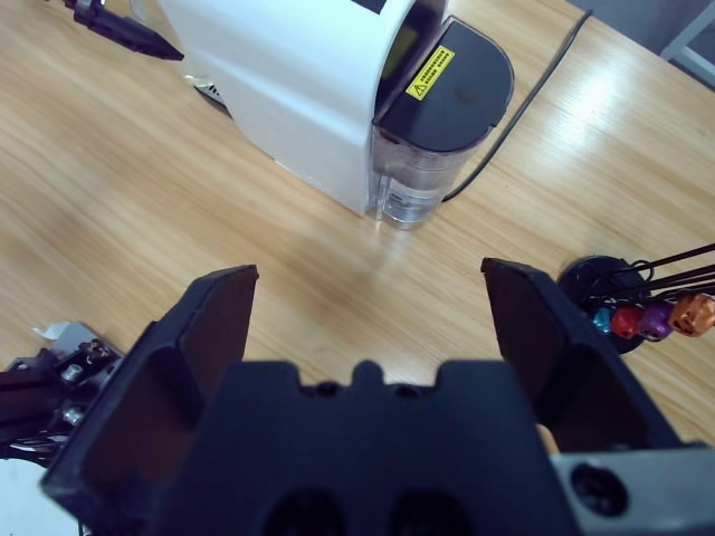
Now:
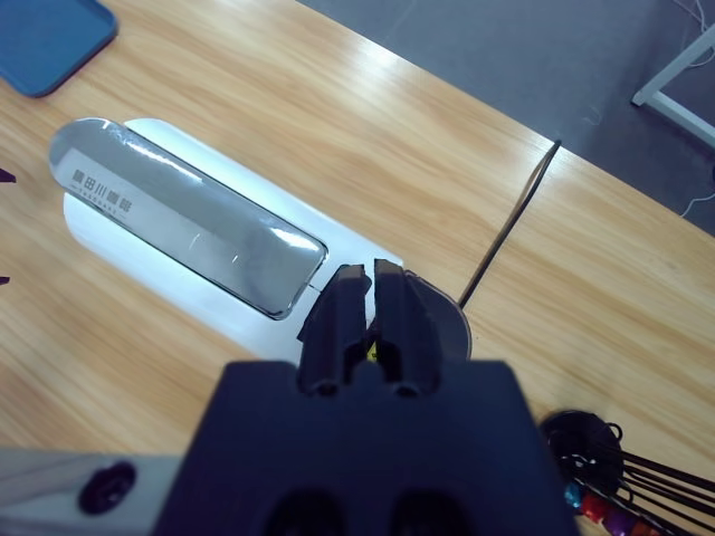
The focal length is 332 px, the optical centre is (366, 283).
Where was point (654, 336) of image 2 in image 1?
[685, 196]
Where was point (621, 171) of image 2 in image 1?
hidden
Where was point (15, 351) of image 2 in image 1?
[52, 180]
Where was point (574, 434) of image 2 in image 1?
[603, 277]
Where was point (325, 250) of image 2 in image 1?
out of view
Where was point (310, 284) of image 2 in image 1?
out of view
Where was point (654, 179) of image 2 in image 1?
hidden
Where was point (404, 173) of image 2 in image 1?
hidden
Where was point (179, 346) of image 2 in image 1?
[211, 179]
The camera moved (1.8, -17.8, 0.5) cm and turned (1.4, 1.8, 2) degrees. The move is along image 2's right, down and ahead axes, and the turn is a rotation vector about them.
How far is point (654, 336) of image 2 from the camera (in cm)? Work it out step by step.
Match in image 1: (685, 196)
Lens distortion: too large to triangulate
Depth ~ 41.0 cm
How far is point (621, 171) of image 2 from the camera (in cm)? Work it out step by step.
Match in image 1: hidden, so can't triangulate
Depth ~ 130.5 cm
